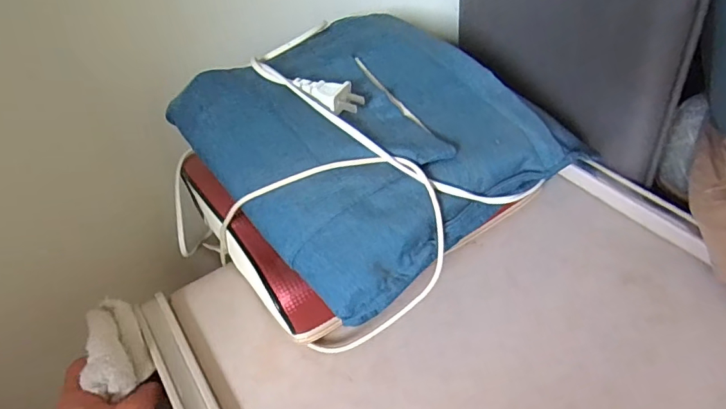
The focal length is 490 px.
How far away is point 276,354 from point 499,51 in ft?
1.351

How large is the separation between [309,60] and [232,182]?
13.7 centimetres

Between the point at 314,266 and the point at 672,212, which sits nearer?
the point at 314,266

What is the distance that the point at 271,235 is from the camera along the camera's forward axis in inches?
13.63

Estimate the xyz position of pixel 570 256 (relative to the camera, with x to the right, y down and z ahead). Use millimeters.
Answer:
(185, 46, 430)

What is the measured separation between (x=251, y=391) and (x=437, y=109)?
26.6cm

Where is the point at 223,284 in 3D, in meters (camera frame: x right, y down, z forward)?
(-0.127, 0.073, 0.447)

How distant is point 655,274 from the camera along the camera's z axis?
16.11 inches

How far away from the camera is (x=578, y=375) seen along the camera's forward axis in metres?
0.351

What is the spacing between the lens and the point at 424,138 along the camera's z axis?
372 mm

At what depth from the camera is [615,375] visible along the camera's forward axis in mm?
354

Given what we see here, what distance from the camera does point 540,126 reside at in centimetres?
40.7

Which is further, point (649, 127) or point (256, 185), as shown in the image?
point (649, 127)

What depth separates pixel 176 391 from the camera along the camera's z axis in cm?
36.6

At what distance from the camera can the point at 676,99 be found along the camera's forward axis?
429mm

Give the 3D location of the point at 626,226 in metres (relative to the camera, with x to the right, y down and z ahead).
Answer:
(0.249, 0.020, 0.457)

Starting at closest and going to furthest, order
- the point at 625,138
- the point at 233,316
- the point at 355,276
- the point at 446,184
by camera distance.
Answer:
the point at 355,276 → the point at 446,184 → the point at 233,316 → the point at 625,138

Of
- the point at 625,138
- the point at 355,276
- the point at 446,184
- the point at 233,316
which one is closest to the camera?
the point at 355,276

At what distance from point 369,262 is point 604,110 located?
0.306 m

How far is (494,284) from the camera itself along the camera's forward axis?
0.420 meters

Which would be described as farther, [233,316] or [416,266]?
[233,316]

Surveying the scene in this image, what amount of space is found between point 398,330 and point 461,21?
1.289 feet

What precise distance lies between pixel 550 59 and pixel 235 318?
403 mm
